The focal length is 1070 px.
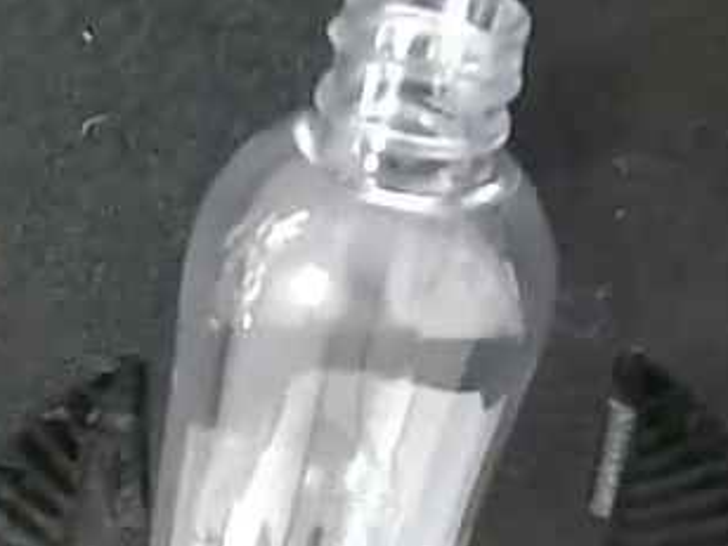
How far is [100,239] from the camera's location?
0.150 meters

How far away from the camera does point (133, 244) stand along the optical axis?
0.494ft

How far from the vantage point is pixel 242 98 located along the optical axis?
5.38 inches

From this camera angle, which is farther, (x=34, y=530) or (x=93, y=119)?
(x=93, y=119)

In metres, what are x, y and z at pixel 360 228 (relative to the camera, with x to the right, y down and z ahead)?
(0.000, -0.005, 0.112)

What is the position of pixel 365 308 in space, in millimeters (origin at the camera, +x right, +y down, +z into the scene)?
(0, 4, 113)

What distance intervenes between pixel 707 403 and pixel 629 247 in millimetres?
28

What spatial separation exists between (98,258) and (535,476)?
7.5 cm

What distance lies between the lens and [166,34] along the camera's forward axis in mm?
133

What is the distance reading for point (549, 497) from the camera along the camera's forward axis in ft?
0.564

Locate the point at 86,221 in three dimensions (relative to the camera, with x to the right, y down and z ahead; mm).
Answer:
(-39, -7, 149)

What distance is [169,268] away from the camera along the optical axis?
152mm

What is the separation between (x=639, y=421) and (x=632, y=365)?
1.0cm

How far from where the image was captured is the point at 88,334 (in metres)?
0.160

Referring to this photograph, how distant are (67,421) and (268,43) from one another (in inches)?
2.05

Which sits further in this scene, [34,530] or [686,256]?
[686,256]

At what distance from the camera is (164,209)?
0.147 m

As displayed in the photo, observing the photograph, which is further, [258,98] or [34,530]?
[258,98]

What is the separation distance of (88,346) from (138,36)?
0.052 m

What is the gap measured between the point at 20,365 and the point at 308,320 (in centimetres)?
7.1

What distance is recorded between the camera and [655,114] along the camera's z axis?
0.441ft
